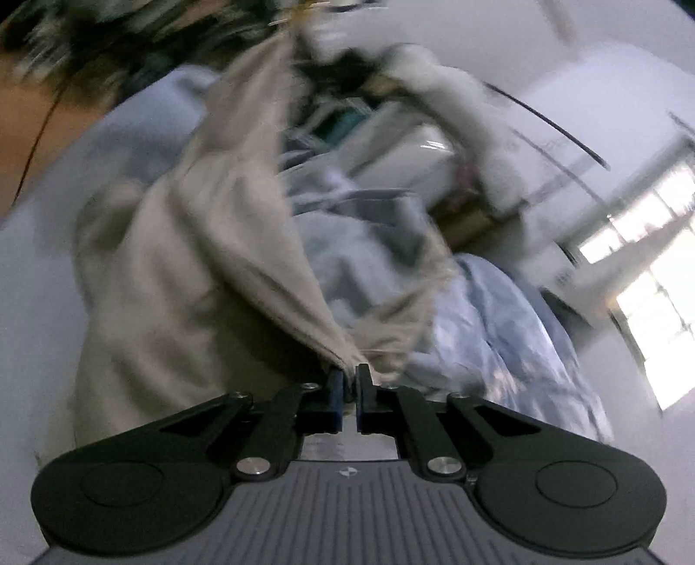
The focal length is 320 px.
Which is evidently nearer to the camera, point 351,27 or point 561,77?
point 351,27

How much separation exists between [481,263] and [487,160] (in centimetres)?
38.9

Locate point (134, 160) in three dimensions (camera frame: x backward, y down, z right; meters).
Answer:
(-0.244, -0.128, -0.204)

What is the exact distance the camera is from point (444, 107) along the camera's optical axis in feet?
3.378

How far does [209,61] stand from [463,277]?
1331mm

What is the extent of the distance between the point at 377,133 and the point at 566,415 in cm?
110.5

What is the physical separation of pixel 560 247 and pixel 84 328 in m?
1.612

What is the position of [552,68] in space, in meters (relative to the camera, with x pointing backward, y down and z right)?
(-1.551, -1.616, 1.466)

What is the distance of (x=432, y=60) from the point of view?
3.098 ft

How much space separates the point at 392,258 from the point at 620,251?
3.720 ft

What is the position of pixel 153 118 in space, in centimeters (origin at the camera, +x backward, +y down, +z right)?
(-29.8, -21.2, -23.4)

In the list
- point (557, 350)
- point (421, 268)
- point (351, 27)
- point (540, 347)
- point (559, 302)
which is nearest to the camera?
point (421, 268)

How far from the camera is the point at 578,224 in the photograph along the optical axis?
1218 millimetres

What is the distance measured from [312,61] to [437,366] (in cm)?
137.0

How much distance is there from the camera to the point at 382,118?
1131 mm

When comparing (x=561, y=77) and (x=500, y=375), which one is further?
(x=561, y=77)

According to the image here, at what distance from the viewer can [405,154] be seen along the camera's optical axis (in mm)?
1047

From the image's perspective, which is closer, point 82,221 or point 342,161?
point 82,221

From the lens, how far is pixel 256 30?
0.934 m

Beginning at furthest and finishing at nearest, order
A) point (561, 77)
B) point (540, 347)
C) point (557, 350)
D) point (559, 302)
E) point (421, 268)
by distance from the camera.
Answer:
point (561, 77)
point (559, 302)
point (557, 350)
point (540, 347)
point (421, 268)

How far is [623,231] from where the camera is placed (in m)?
1.107

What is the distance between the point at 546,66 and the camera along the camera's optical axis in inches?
60.67

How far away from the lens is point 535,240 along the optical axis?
4.421 feet
